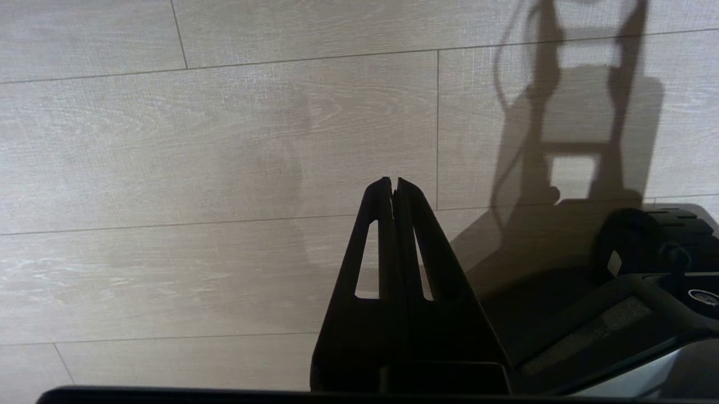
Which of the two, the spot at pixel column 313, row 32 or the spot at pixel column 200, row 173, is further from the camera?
the spot at pixel column 200, row 173
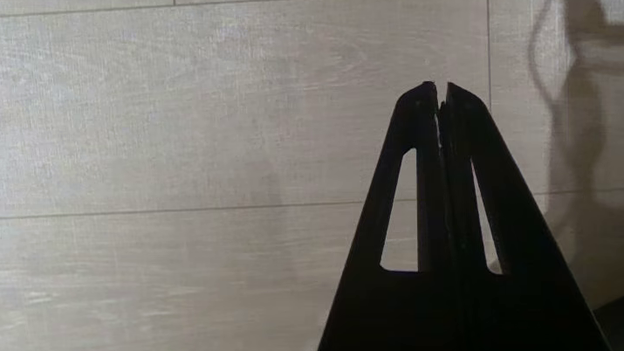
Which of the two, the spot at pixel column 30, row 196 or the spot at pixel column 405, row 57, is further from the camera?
the spot at pixel column 30, row 196
